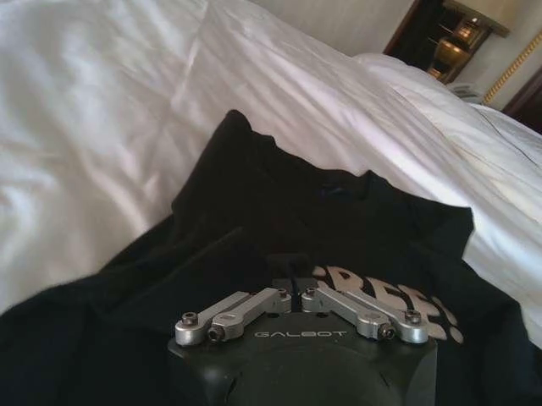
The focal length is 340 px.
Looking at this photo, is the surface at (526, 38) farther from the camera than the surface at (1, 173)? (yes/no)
Yes
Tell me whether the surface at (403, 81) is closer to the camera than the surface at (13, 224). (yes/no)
No
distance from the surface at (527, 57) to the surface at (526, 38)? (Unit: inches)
5.8 in
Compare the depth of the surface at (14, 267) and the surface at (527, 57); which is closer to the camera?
The surface at (14, 267)
